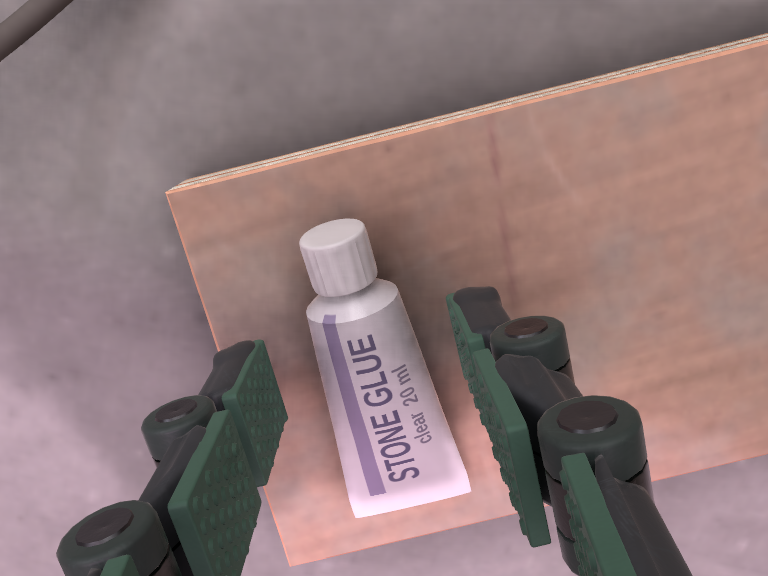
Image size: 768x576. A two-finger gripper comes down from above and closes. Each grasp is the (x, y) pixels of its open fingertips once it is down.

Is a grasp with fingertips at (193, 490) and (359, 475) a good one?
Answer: No

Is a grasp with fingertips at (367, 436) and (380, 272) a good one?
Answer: No

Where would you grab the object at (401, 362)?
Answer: [[283, 380], [471, 351]]

